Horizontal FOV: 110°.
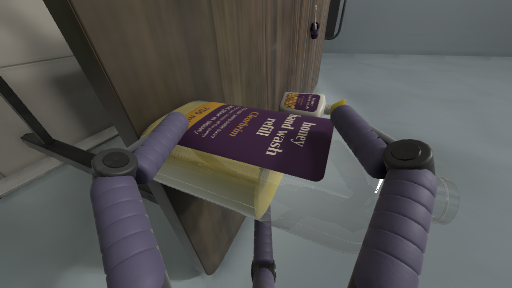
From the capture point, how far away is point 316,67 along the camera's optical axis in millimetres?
955

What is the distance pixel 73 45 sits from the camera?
0.109 metres

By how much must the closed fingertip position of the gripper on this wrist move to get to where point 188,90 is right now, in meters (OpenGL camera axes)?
(-0.068, 0.058, -0.045)

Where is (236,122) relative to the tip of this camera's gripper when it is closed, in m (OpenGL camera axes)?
(-0.017, 0.022, -0.003)

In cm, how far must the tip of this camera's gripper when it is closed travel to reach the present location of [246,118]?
2.9

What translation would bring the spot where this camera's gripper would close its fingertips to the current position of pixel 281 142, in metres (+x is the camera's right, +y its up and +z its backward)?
(0.013, 0.008, 0.019)

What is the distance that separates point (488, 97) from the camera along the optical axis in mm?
894

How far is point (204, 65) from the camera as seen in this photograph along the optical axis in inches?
7.39

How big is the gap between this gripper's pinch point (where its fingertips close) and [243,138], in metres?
0.020

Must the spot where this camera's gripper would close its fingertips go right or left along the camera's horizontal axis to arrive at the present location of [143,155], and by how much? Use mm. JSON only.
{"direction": "left", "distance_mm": 50}

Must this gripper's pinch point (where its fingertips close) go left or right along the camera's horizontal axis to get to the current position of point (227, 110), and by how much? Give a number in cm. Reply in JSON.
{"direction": "left", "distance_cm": 2.7}

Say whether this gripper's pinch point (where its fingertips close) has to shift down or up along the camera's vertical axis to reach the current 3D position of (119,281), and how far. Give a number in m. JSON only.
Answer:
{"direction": "down", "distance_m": 0.029}

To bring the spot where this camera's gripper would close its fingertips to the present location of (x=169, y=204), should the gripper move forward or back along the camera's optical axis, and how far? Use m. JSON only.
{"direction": "forward", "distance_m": 0.058}

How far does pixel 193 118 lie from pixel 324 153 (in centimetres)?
9.9

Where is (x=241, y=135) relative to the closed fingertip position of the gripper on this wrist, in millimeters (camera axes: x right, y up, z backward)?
(-12, 12, 11)

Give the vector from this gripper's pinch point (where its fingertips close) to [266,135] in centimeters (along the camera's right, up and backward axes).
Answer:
(0.4, 1.2, 1.3)

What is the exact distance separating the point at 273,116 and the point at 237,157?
0.164 feet

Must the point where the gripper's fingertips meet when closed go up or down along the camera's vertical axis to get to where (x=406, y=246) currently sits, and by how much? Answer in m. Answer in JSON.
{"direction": "down", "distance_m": 0.020}

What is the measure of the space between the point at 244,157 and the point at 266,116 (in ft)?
0.154

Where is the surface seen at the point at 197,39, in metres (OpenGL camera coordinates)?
(-0.055, 0.099, -0.172)
